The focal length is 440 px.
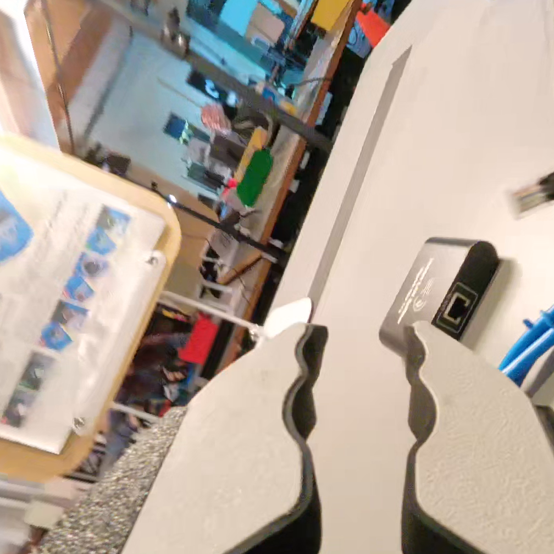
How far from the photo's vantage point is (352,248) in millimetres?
449

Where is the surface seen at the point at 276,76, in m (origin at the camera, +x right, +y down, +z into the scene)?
(0.089, -2.041, 5.276)

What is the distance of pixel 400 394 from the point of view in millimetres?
255

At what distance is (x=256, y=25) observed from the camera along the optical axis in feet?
17.30

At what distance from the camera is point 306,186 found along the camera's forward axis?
6.551ft

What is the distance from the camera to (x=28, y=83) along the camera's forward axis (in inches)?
182.76

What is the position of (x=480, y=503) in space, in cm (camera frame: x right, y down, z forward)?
(3.3, 3.7, 6.2)

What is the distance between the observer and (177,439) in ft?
0.28

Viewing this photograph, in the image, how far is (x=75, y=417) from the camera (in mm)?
491

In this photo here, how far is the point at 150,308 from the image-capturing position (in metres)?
0.55

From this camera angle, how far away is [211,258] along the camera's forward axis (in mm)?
2322

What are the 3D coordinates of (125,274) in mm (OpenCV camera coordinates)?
(-160, 5, 546)
